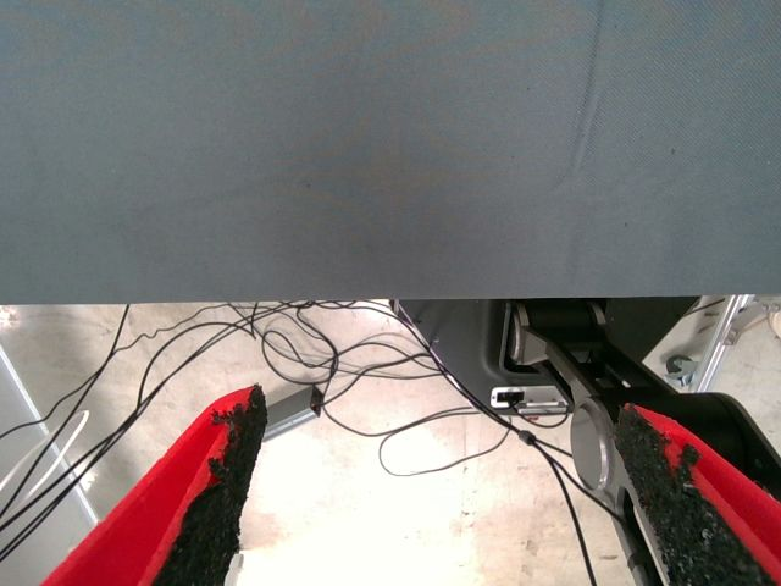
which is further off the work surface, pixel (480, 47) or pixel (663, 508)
Pixel (663, 508) is higher.
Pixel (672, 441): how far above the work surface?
It's 16.8 cm up.
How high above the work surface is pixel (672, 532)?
Its height is 17.7 cm.
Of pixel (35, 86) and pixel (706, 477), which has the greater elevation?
Pixel (706, 477) is higher.
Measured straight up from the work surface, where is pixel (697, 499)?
It's 17.8 cm up.
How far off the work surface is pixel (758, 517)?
It's 18.3 cm up.
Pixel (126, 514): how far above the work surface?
Its height is 18.4 cm.
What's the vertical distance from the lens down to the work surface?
It's 22.3 cm up.
